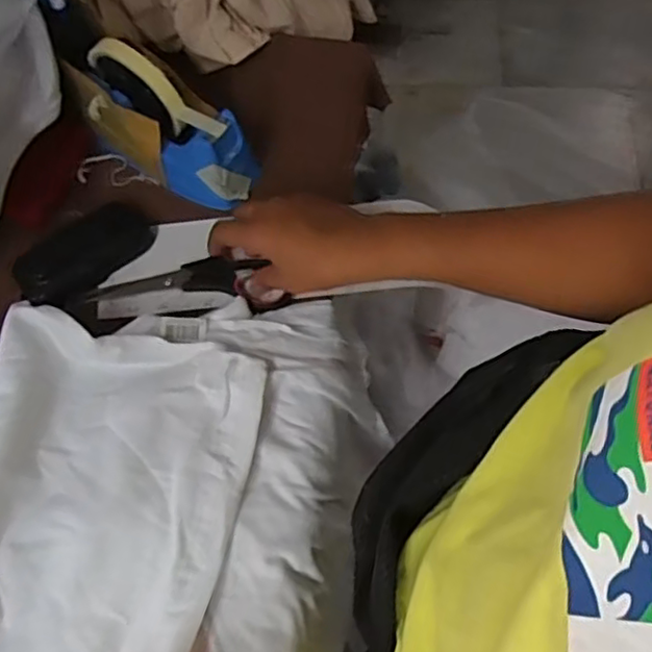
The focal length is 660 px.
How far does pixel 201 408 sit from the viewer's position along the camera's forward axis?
0.46m

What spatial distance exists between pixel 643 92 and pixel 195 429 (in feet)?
5.00

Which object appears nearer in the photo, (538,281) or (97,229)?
(538,281)

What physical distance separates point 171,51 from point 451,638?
1.758 feet

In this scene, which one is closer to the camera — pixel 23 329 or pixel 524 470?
pixel 524 470

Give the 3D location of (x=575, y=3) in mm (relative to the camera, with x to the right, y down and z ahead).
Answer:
(592, -765, 1568)

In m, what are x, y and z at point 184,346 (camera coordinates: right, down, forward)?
(-0.100, 0.014, 0.470)

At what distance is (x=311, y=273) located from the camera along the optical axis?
0.45m

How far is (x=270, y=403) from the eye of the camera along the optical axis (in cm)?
46.9

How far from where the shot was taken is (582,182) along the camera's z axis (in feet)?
3.49

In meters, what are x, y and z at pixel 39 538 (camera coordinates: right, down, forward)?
(-0.179, 0.133, 0.412)

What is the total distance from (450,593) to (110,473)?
235mm

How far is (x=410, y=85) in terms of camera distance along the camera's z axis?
1582mm

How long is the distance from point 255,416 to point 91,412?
0.370ft

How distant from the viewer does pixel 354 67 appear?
654 millimetres

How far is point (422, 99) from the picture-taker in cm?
158.7

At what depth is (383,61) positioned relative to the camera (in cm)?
157.9

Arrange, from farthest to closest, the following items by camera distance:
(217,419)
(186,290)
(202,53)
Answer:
1. (202,53)
2. (186,290)
3. (217,419)

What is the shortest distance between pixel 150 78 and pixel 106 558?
343 millimetres

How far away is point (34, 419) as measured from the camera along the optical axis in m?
0.43

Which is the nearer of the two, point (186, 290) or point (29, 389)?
point (29, 389)

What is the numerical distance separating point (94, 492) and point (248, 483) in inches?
3.91

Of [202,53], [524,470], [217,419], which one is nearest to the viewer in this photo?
[524,470]
